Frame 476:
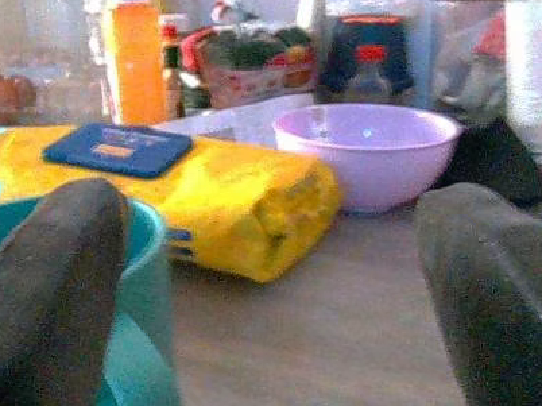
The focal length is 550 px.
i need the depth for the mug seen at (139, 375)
About 5.7 inches

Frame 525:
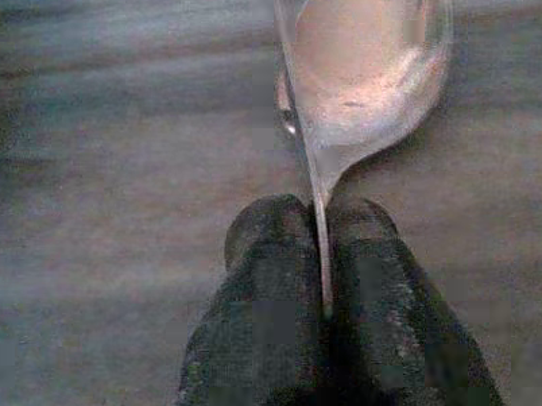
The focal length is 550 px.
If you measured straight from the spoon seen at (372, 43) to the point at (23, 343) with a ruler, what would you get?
About 4.2 inches

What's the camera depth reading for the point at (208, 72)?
About 6.1 inches

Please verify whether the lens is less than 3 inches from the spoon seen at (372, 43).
No

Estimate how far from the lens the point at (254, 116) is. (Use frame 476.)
About 19.6 inches

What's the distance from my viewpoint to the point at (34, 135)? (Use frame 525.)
About 5.9 inches

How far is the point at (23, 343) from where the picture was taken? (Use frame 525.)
About 4.4 inches

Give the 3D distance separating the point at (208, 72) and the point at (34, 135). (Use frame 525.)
About 2.1 inches

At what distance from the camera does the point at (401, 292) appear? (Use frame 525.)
About 2.7 inches

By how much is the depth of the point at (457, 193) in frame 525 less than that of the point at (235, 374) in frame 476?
5.4 inches

